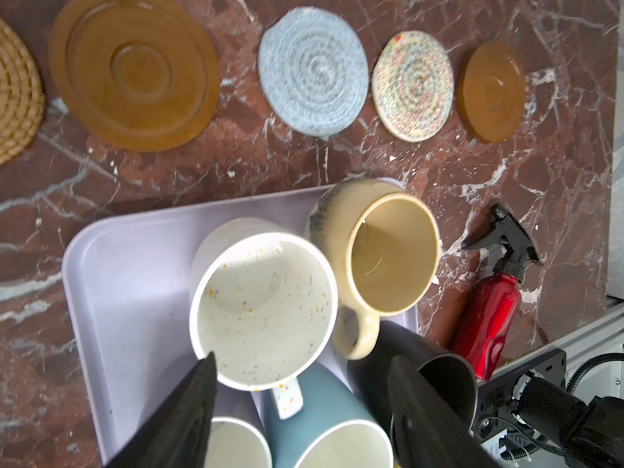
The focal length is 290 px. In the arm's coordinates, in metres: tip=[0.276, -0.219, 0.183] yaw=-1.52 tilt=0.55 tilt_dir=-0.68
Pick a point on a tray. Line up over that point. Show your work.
Tray: pixel (124, 265)
Where the gripper would land: (225, 262)
Offset right in the image ≈ -0.076 m
Offset up in the image ≈ 0.003 m
Image right, in the arm's axes = (cos(yaw), sin(yaw)) = (cos(-1.52), sin(-1.52)) = (0.051, -0.999)
Image up, in the arm's axes = (-sin(yaw), cos(yaw)) = (0.999, 0.051)
Move = offset right × image right + offset up × image up = -0.076 × (0.051, -0.999) + 0.003 × (0.999, 0.051) = (-0.001, 0.076) m
New position = tip + move = (0.276, -0.219) + (-0.001, 0.076) = (0.275, -0.143) m
Distance to move = √((-0.001)² + 0.076²) = 0.076 m
Already lined up (within 0.02 m)? 0.076 ≥ 0.02, so no
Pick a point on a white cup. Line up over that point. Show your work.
White cup: pixel (262, 306)
Where the gripper would land: (225, 262)
Offset right in the image ≈ 0.030 m
Offset up in the image ≈ -0.041 m
Image right, in the arm's axes = (cos(yaw), sin(yaw)) = (cos(-1.52), sin(-1.52)) = (0.051, -0.999)
Image up, in the arm's axes = (-sin(yaw), cos(yaw)) = (0.999, 0.051)
Move = offset right × image right + offset up × image up = 0.030 × (0.051, -0.999) + (-0.041) × (0.999, 0.051) = (-0.039, -0.032) m
New position = tip + move = (0.276, -0.219) + (-0.039, -0.032) = (0.237, -0.251) m
Distance to move = √((-0.039)² + (-0.032)²) = 0.050 m
Already lined up (within 0.02 m)? 0.050 ≥ 0.02, so no
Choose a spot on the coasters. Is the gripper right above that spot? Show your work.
Coasters: pixel (311, 71)
Where the gripper would land: (225, 262)
Offset right in the image ≈ 0.078 m
Offset up in the image ≈ 0.158 m
Image right, in the arm's axes = (cos(yaw), sin(yaw)) = (cos(-1.52), sin(-1.52)) = (0.051, -0.999)
Image up, in the arm's axes = (-sin(yaw), cos(yaw)) = (0.999, 0.051)
Move = offset right × image right + offset up × image up = 0.078 × (0.051, -0.999) + 0.158 × (0.999, 0.051) = (0.162, -0.070) m
New position = tip + move = (0.276, -0.219) + (0.162, -0.070) = (0.438, -0.289) m
Distance to move = √(0.162² + (-0.070)²) = 0.176 m
Lined up (within 0.02 m)? 0.176 ≥ 0.02, so no
